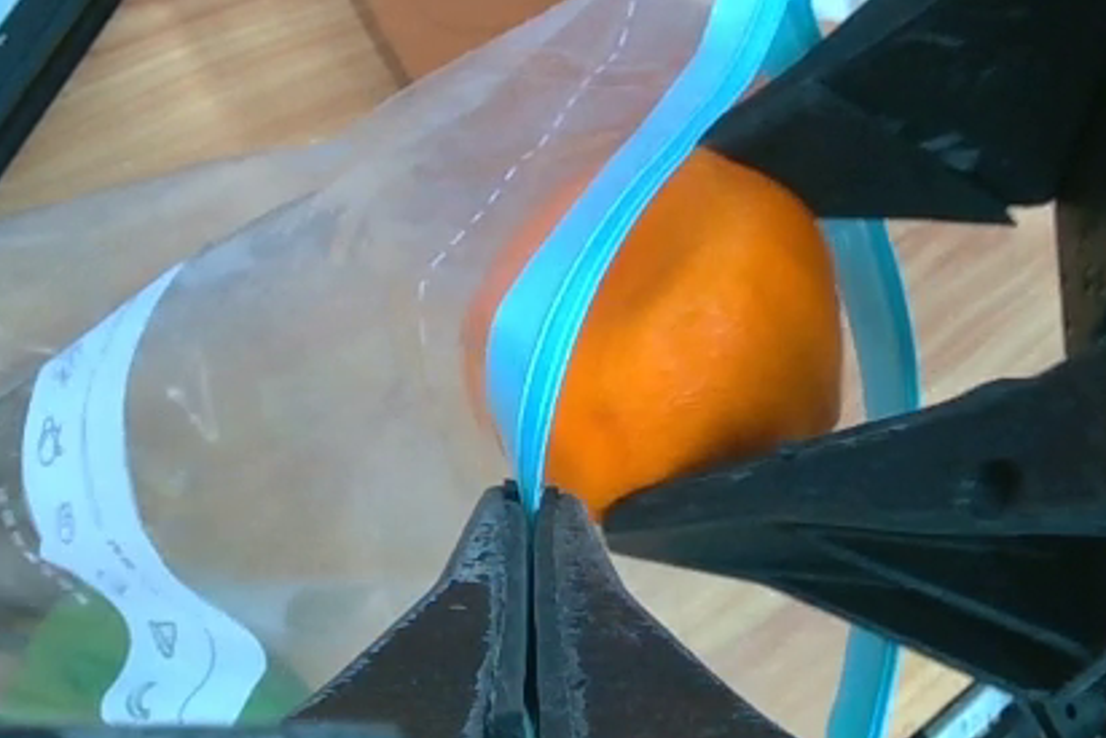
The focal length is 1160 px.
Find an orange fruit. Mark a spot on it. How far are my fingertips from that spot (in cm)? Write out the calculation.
Where the fingertips would meet: pixel (533, 517), depth ≈ 14.9 cm
Orange fruit: pixel (701, 382), depth ≈ 18.8 cm
Ahead = object depth - fingertip depth = 18.8 - 14.9 = 3.9 cm
Right of the fingertips ≈ 2.7 cm
Down from the fingertips ≈ -1.7 cm
Straight-line distance = sqrt(ahead^2 + right^2 + down^2) = sqrt(3.9^2 + 2.7^2 + (-1.7)^2) = 5.0 cm
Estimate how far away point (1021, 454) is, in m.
0.14
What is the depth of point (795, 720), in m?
0.42
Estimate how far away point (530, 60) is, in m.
0.21
